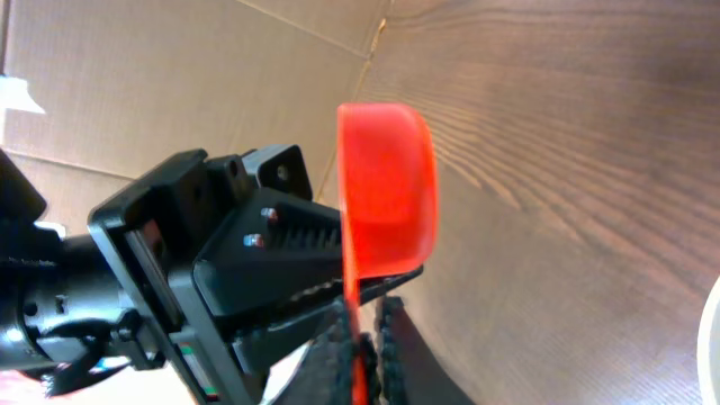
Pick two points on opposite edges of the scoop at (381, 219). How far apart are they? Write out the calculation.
True size ≈ 2.5 cm
Opposite edges: (342, 222), (437, 217)
Apparent size = √((437 - 342)² + (222 - 217)²) = 95 px
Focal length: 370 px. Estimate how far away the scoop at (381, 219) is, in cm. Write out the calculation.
Distance from the camera = focal length × true size / apparent size = 370 × 2.5 / 95 = 9.7 cm
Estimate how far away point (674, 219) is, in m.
0.259
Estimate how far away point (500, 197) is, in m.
0.401
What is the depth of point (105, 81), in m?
0.642
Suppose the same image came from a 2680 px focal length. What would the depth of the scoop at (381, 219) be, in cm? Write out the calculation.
Distance from the camera = focal length × true size / apparent size = 2680 × 2.5 / 95 = 70.5 cm
